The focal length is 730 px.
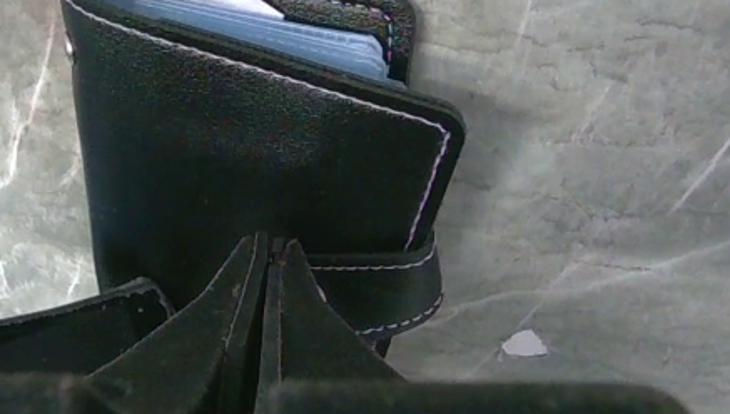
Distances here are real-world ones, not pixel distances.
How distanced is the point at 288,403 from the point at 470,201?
0.124 m

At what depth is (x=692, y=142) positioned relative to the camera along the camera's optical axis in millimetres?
132

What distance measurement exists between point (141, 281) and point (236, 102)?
6.2 cm

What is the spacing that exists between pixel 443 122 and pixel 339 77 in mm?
21

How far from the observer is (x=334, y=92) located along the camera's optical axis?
13.5cm

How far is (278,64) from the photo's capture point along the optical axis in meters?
0.134

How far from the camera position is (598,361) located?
17.1 centimetres

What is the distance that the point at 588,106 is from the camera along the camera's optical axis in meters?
0.133

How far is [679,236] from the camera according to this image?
0.476 feet

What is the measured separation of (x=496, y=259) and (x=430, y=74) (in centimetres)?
4.6

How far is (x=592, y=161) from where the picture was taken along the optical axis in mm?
140

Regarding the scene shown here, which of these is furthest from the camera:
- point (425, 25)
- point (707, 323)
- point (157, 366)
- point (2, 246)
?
point (2, 246)

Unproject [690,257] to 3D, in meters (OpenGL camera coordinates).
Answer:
(0.063, -0.010, -0.147)

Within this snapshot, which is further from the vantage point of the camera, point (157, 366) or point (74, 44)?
point (74, 44)

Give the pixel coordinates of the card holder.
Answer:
(244, 137)

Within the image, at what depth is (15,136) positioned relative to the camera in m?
0.181

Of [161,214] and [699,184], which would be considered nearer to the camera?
[699,184]

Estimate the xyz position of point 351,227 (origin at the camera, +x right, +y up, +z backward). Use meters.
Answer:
(-0.003, -0.004, -0.152)
